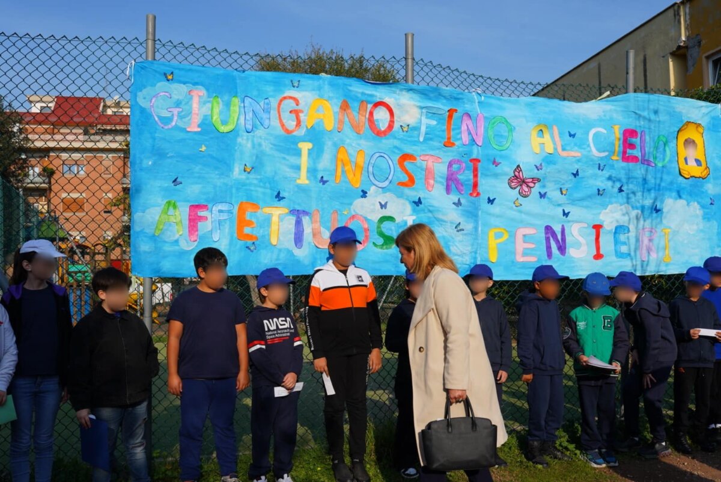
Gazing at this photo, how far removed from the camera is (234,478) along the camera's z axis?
13.6 ft

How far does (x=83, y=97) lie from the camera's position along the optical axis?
4305 mm

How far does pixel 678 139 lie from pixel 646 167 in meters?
0.54

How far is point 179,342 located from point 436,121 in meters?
2.73

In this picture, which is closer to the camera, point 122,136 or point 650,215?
point 122,136

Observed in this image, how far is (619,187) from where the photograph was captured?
5996 millimetres

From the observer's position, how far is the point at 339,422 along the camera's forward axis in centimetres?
449

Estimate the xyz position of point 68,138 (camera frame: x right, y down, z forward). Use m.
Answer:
(-2.02, -0.71, 4.36)

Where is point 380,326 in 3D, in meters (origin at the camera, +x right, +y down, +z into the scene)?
(0.14, 0.63, 4.64)

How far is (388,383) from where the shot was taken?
8.16m

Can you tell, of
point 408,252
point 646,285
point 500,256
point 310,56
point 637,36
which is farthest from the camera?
point 310,56

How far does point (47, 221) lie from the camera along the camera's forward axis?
4.88 metres

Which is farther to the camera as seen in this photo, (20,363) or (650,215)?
(650,215)

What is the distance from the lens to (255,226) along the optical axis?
464 centimetres

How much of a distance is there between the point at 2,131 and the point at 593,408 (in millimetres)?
5044

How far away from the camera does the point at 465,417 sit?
129 inches

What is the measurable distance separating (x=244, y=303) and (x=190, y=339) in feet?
6.43

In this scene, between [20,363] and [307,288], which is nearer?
[20,363]

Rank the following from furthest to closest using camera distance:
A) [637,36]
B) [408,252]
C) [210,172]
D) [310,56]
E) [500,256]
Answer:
[310,56], [637,36], [500,256], [210,172], [408,252]

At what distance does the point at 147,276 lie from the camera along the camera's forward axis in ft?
14.2

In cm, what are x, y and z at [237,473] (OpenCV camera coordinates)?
(-88, 166, 449)

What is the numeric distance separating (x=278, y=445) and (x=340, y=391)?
0.56 meters

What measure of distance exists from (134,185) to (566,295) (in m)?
9.07
